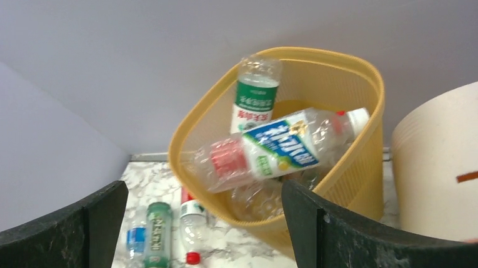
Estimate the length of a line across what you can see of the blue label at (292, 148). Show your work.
Actual span ~ 7.0 cm
Edge pixels: (261, 126), (315, 164)
Span in pixels = sqrt((315 - 261)**2 + (164 - 126)**2) = 66 px
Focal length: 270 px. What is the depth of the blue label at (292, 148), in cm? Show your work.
Depth = focal length * actual span / span in pixels = 270 * 7.0 / 66 = 28.6 cm
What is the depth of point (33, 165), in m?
0.79
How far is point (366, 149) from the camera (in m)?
0.28
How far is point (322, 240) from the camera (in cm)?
9.4
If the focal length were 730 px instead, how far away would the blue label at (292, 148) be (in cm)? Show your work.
Depth = focal length * actual span / span in pixels = 730 * 7.0 / 66 = 77.4 cm
